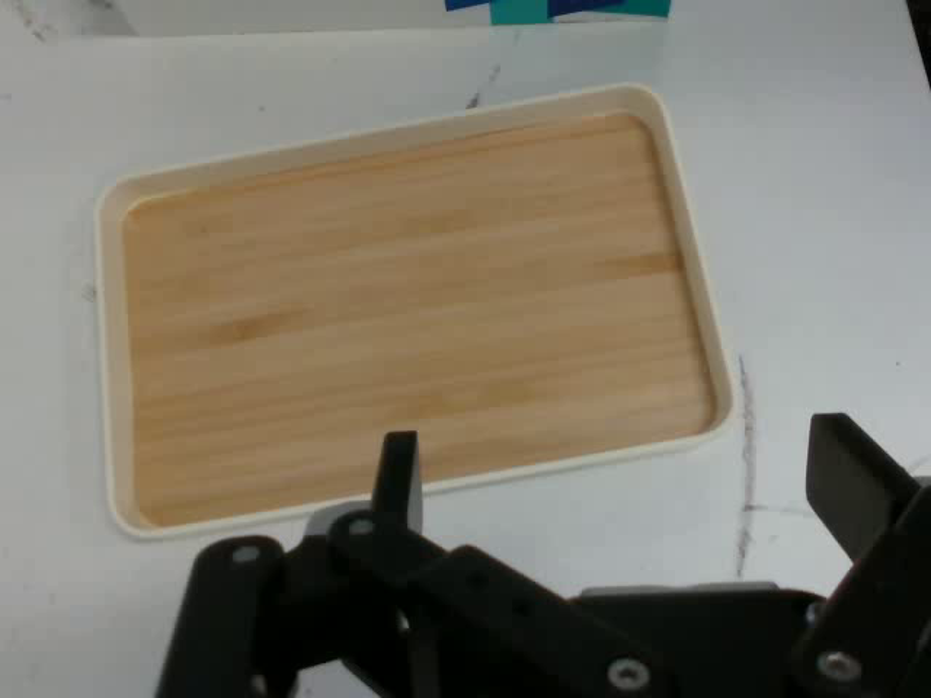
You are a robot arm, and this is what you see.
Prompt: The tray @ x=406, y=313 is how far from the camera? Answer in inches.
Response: 17.5 in

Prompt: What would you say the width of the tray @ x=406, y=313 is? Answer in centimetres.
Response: 18.6 cm

